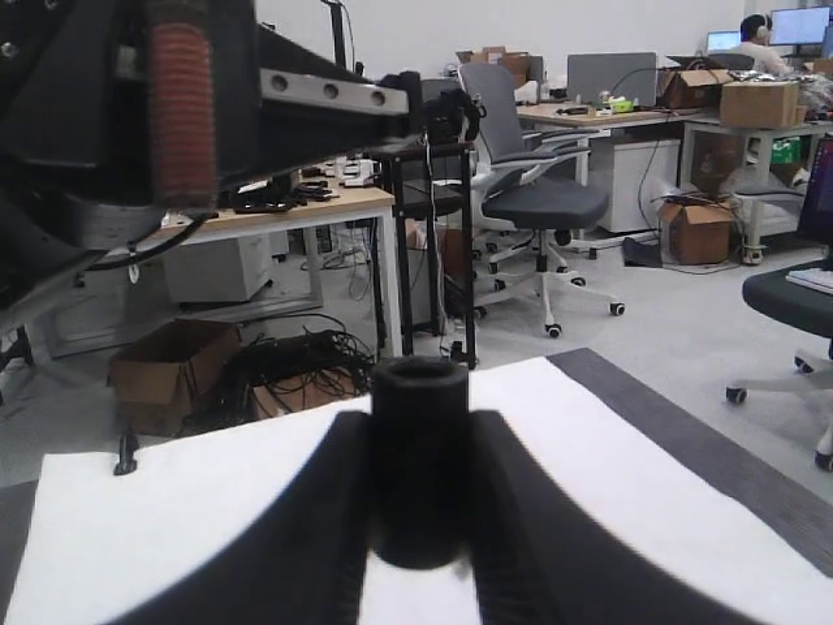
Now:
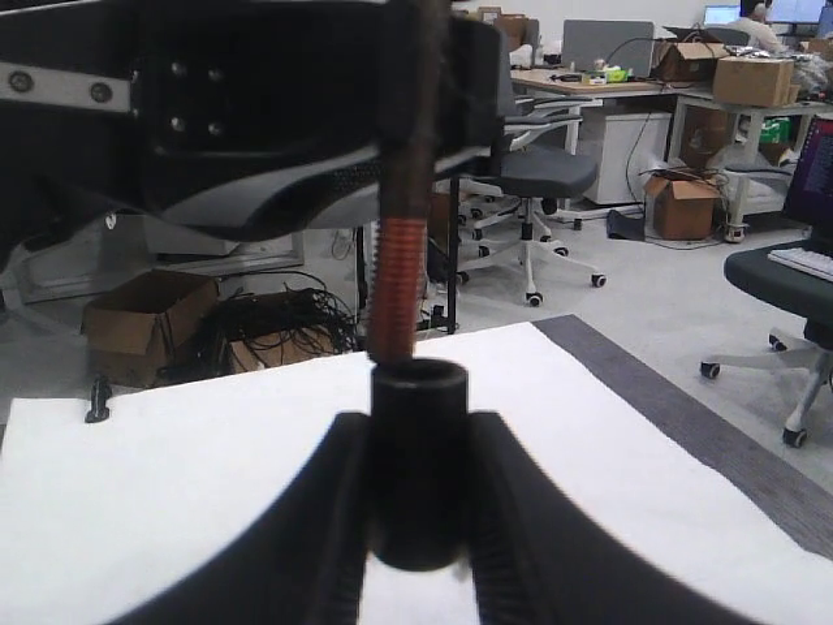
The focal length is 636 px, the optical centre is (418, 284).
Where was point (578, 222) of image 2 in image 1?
[593, 251]
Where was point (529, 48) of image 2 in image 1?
[534, 84]
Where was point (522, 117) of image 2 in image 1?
[531, 152]
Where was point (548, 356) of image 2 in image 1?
[563, 390]
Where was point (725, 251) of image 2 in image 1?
[744, 274]
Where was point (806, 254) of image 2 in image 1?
[824, 274]
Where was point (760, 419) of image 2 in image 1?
[792, 443]
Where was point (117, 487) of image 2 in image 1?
[146, 538]
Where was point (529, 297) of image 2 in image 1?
[548, 329]
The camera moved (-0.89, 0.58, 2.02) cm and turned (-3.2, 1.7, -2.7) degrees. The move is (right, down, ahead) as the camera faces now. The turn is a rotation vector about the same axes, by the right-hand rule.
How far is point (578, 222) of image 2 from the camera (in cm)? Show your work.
Same point in image 1: (593, 251)
Lens distortion: small
With the camera's turn undone = (593, 251) rotated by (3.2, -1.7, 2.7) degrees = (576, 223)
Parallax in x = 576 − 578 = -2 px, too small to triangulate
Estimated depth ≈ 359.8 cm
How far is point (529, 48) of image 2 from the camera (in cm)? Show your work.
Same point in image 1: (534, 84)
Lens distortion: small
With the camera's turn undone = (534, 84) rotated by (3.2, -1.7, 2.7) degrees = (527, 51)
Parallax in y = 51 − 48 = 3 px, too small to triangulate
Estimated depth ≈ 446.5 cm
